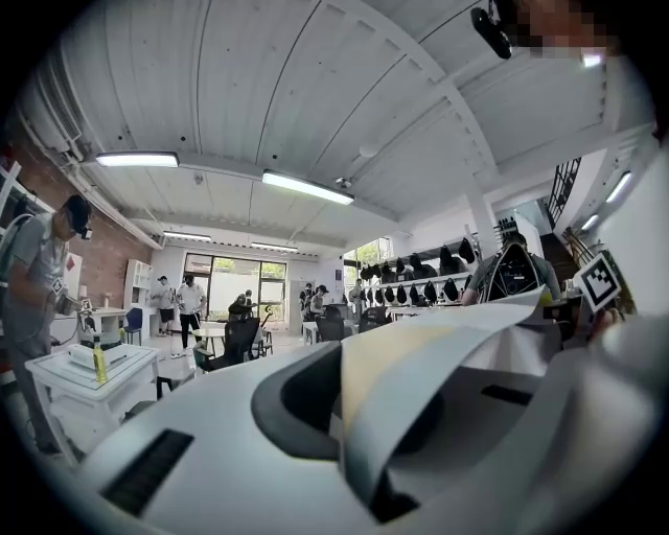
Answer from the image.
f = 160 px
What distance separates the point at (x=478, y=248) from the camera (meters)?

1.748 meters

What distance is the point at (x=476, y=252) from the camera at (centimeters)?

178.4 centimeters

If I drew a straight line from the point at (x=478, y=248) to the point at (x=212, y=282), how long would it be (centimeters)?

596.1 centimeters

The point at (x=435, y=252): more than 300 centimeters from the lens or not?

no

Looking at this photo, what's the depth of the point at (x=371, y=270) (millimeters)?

2771 millimeters

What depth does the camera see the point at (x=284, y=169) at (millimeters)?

1847 millimeters

